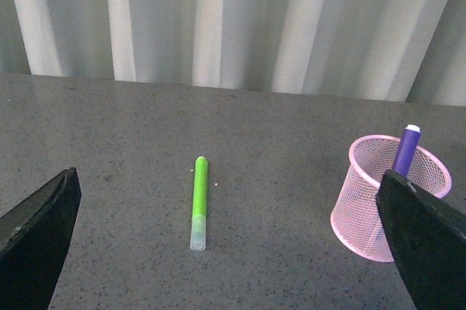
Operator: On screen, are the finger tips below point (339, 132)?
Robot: Yes.
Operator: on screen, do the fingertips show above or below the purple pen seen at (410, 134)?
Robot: Below.
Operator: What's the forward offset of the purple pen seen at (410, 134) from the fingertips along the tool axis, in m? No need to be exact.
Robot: 0.23 m.
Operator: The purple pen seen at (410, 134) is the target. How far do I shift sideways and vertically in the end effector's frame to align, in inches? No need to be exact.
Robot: 8 in to the right; 5 in down.
